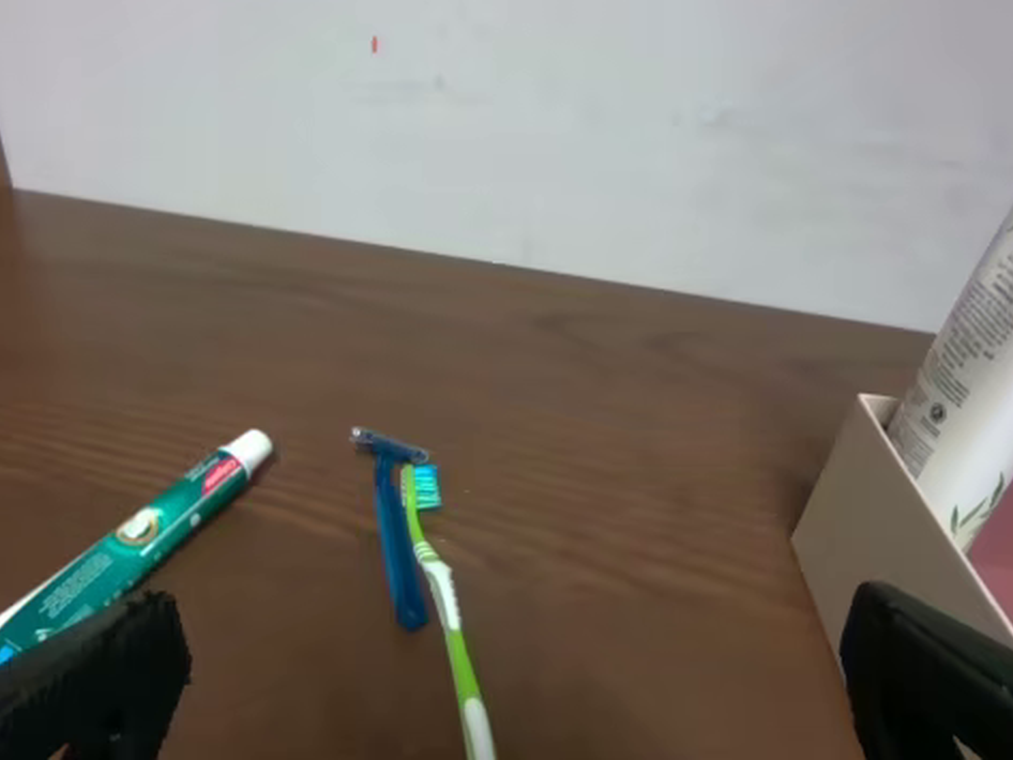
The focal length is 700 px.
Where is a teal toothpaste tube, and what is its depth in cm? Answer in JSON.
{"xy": [114, 566], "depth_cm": 28.3}
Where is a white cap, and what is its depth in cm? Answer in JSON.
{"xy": [251, 446], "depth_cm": 34.7}
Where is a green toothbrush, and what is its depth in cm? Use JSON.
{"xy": [418, 474], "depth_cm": 35.7}
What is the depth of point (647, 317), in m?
0.56
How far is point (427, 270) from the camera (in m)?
0.60
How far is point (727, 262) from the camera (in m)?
0.59
